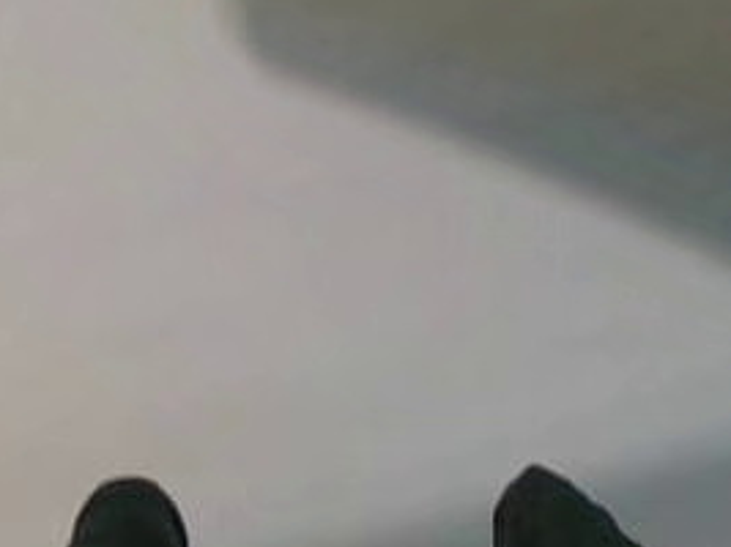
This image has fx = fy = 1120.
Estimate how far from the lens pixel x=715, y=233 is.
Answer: 20 cm.
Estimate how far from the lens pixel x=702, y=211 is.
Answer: 20 cm.
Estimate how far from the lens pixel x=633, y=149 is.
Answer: 21 cm.
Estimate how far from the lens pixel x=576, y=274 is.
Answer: 20 cm.
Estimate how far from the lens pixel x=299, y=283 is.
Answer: 19 cm.
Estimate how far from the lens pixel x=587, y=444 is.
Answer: 18 cm.
